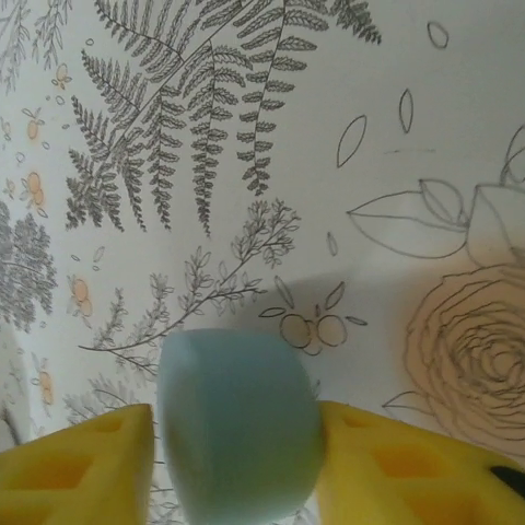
> What's the hand-relative offset to the pale blue charging case near (240, 418)? Measure in cm. Answer in a sentence.
Head 0.1cm right, 0.6cm up and 0.4cm back.
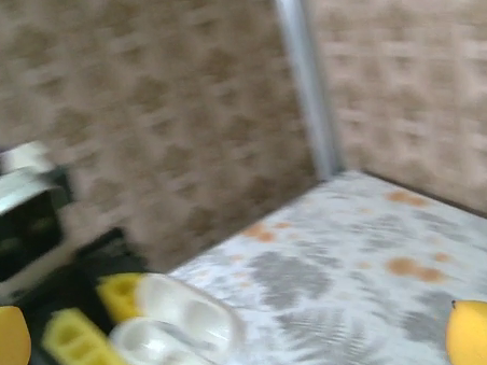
> What's the hand-relative offset to the white charging case near (190, 332)? Measure in cm. Answer in a sentence.
Head 1.9cm left, 6.7cm down and 6.1cm forward.
